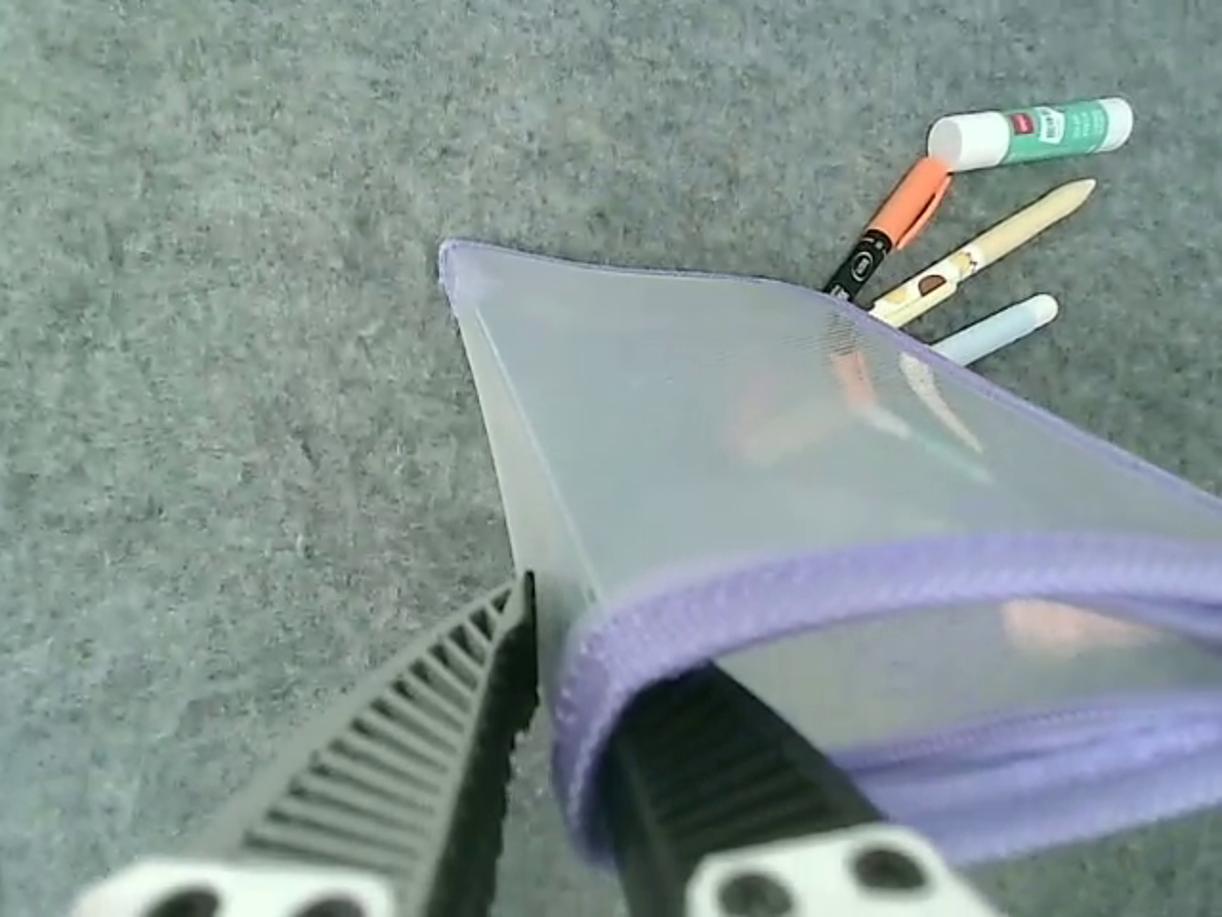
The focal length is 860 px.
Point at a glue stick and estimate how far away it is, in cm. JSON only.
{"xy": [1045, 132], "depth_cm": 32.3}
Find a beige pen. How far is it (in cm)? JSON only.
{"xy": [936, 285], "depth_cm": 31.3}
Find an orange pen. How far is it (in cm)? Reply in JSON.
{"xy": [919, 195], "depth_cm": 31.7}
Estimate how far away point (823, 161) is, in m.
0.32
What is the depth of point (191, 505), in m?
0.25
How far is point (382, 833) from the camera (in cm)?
8.0
